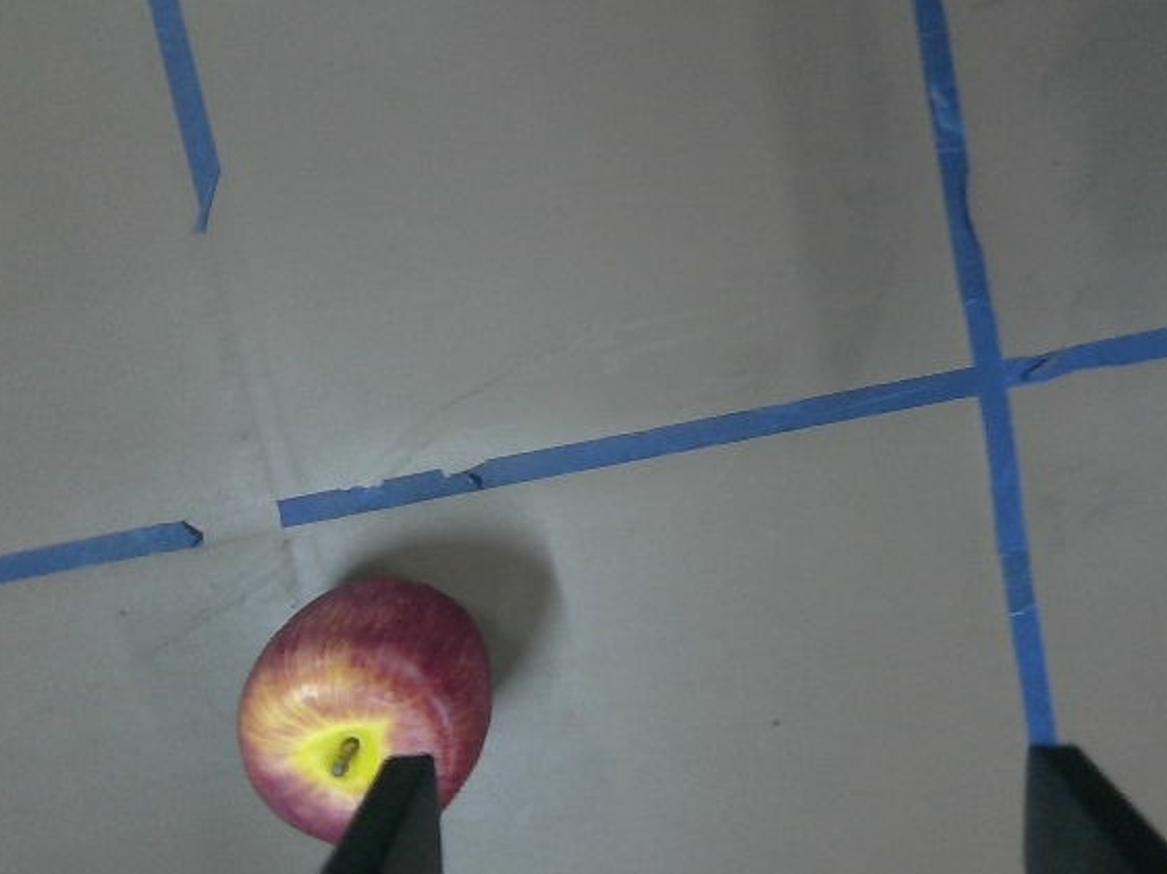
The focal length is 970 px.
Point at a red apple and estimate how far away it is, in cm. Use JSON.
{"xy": [374, 673], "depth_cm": 28.2}
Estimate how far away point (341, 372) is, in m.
0.329
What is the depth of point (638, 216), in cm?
31.9
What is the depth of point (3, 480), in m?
0.336
